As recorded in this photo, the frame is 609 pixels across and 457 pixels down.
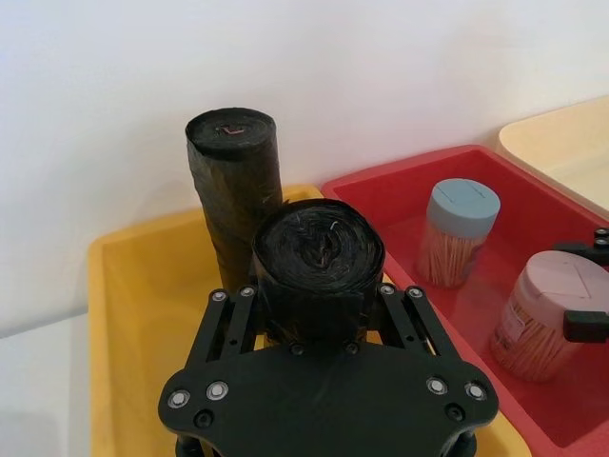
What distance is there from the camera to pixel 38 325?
0.899ft

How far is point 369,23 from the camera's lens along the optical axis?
0.947ft

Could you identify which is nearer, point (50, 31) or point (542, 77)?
point (50, 31)

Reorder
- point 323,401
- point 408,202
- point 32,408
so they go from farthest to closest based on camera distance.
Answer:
point 408,202 > point 32,408 > point 323,401

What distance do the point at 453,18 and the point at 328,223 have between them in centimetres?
27.6

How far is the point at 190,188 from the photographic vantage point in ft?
0.959

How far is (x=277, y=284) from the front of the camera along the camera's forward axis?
0.128m

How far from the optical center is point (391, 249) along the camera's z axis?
341 mm

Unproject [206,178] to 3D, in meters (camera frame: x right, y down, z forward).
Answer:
(-0.048, -0.021, 0.180)

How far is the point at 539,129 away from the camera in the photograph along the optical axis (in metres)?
0.425

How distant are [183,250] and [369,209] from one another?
166mm

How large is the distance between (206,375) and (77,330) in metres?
0.212

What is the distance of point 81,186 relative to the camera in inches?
9.93

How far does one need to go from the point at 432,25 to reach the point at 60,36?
0.901 ft

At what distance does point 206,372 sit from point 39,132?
0.655 feet

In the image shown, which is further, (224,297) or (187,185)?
(187,185)

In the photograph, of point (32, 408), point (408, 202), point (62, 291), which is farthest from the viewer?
point (408, 202)

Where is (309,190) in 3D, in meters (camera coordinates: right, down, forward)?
(0.003, -0.025, 0.297)

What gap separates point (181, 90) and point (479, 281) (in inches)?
10.99

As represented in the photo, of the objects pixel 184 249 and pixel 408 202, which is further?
pixel 408 202

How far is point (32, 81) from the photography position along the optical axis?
0.211 metres

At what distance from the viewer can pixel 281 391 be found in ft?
0.351

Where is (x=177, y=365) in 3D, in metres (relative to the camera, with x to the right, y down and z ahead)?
(-0.086, 0.096, 0.250)
